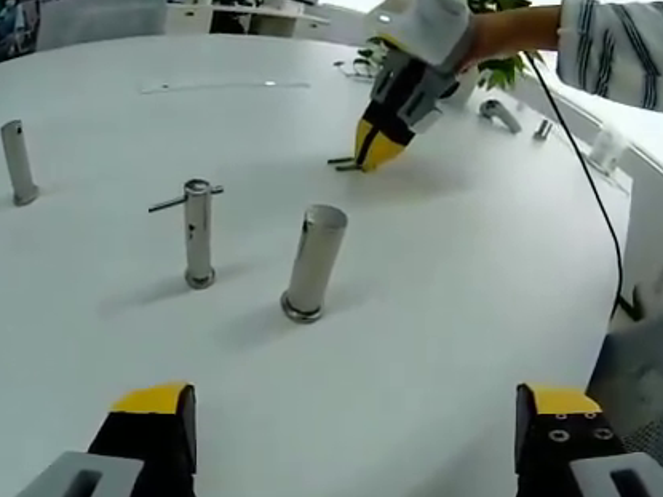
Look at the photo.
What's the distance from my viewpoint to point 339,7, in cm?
305.4
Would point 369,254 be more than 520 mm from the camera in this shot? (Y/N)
N
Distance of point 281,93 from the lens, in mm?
488
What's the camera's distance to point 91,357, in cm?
13.2
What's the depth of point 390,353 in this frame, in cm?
18.3
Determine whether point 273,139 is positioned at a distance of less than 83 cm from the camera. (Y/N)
Y
